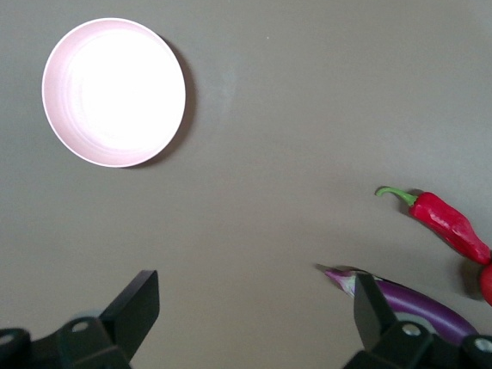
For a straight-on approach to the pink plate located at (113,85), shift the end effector 22 centimetres to the left and 15 centimetres up.
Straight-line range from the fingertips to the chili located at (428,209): 34 centimetres.
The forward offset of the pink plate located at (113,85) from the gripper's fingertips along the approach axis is 31 centimetres.
